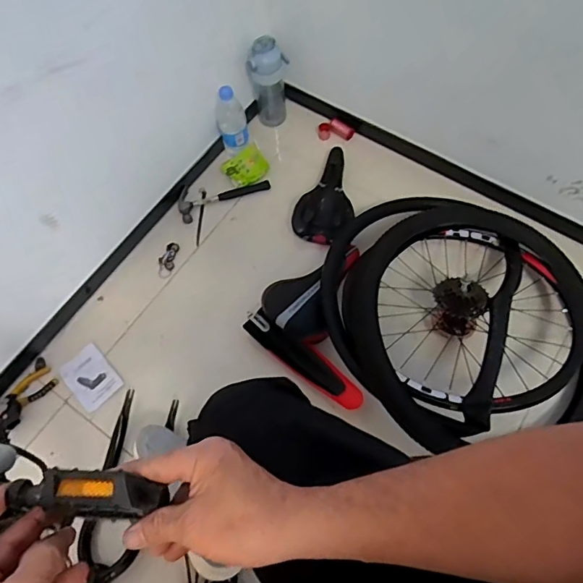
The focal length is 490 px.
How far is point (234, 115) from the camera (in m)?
1.15
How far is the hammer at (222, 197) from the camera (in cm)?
122.9
